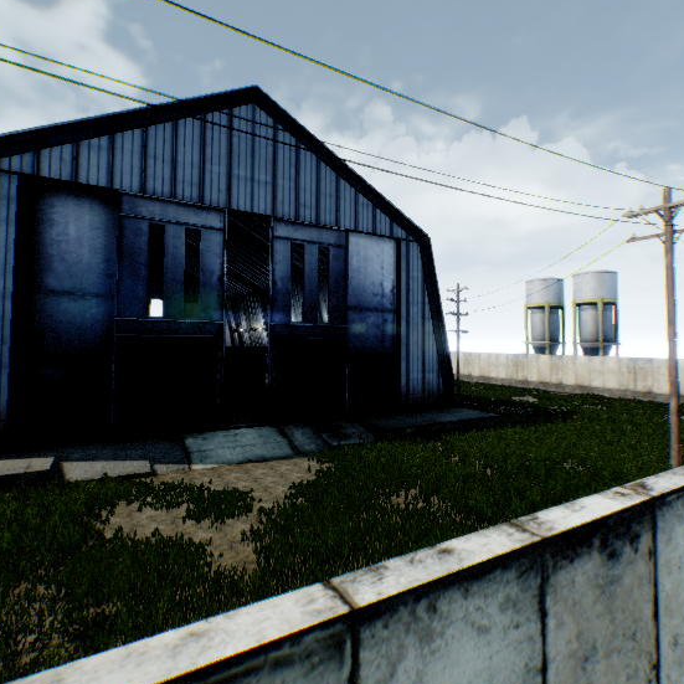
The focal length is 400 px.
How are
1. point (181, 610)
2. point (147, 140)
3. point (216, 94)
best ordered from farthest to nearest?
point (216, 94) > point (147, 140) > point (181, 610)

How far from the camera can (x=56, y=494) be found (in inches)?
441

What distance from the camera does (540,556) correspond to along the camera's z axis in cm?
220

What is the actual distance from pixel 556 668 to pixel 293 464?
1424cm

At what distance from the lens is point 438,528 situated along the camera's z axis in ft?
33.6

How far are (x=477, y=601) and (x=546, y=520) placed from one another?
75 cm

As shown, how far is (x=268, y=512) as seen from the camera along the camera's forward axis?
11.0m

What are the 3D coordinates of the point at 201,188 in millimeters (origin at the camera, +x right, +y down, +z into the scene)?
(-6668, -7332, 18146)

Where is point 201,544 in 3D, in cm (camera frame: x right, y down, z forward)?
(-327, 465, 928)

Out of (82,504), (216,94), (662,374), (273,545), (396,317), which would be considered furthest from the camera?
(662,374)

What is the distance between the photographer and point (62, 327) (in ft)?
51.7

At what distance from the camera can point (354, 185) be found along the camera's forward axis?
2268cm

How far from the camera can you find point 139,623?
20.8 feet

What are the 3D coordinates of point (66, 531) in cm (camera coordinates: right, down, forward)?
(-661, 451, 940)

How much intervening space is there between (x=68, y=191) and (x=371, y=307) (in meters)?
15.7

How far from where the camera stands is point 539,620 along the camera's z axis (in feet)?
7.20

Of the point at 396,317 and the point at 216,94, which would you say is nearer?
the point at 216,94

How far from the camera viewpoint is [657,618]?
2.87 m

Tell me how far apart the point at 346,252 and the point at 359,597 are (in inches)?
846

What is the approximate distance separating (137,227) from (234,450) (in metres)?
10.4

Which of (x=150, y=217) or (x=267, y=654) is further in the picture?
(x=150, y=217)

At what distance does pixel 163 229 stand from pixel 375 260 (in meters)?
29.4

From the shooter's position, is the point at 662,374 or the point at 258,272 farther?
the point at 258,272
